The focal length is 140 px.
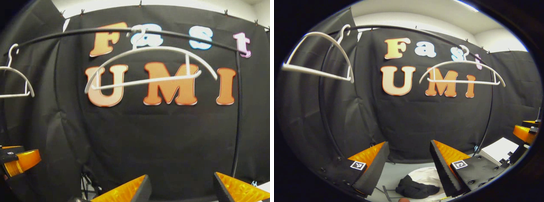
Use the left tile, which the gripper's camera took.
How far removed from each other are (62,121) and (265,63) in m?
1.834

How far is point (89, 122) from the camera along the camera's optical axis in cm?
102.2

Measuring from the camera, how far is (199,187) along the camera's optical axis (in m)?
0.884

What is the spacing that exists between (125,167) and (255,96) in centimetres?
129.0

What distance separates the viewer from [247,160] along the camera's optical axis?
812 mm

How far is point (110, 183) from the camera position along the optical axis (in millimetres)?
1063

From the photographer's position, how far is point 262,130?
0.800 metres

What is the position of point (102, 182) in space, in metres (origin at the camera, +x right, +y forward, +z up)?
(-0.367, 1.046, -0.812)

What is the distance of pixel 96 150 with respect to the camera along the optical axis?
1.048 meters

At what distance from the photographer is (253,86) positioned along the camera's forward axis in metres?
0.823

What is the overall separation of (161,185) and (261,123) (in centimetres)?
109.0

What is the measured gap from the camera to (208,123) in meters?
0.880

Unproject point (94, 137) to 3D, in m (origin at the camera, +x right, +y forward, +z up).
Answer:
(-0.332, 1.031, -0.313)

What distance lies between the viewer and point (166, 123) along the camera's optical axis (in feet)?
3.052

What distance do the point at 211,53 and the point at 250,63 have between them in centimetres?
39.5

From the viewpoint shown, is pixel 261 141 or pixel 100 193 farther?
pixel 100 193

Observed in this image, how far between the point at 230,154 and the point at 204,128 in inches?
15.13

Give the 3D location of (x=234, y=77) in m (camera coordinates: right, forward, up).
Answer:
(0.749, 0.850, 0.234)

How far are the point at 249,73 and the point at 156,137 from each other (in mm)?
980

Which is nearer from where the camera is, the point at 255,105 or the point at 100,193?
the point at 255,105
